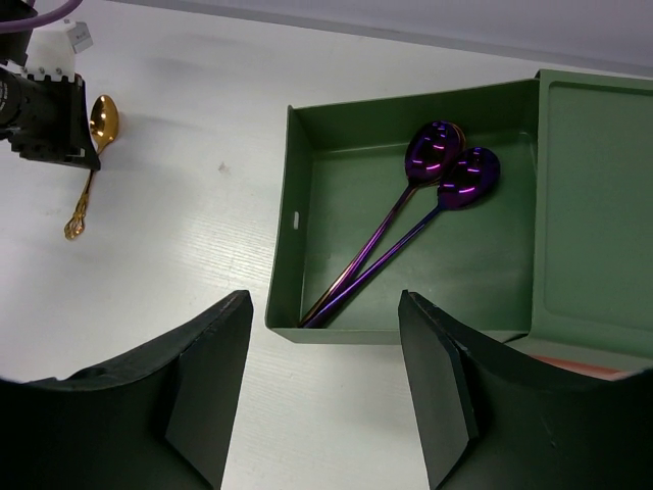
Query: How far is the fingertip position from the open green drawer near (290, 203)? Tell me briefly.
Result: About 17.1 cm.
